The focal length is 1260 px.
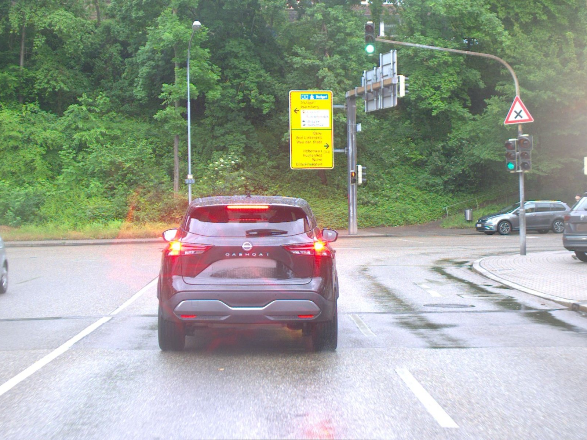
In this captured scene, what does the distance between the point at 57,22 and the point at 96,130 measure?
21.3 ft

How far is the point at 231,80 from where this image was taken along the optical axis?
213 feet

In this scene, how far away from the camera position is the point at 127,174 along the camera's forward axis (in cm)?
6057

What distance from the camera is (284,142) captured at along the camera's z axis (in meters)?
65.5

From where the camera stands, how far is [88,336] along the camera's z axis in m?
14.5

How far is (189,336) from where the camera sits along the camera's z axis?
12.1m

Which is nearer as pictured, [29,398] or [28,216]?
[29,398]

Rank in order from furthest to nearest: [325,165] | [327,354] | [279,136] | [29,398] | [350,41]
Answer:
[279,136] → [350,41] → [325,165] → [327,354] → [29,398]

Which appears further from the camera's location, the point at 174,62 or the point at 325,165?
the point at 174,62

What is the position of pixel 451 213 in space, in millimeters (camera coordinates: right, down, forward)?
(8001, -339, 63723)

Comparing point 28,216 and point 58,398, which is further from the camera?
point 28,216

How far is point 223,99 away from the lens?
5968 cm

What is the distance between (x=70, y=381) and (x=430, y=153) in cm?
5628

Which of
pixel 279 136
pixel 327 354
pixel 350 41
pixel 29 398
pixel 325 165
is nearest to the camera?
pixel 29 398

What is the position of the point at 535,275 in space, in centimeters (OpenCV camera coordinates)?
(490, 112, 2553)

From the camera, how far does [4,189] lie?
201 feet

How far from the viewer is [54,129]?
6123 centimetres

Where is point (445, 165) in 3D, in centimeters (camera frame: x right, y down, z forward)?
(780, -280, 6463)

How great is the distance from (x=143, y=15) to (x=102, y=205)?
9755 millimetres

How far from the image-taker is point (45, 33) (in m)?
70.3

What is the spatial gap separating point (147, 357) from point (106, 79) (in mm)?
61836

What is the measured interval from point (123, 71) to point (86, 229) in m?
17.8

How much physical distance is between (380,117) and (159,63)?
11.2m
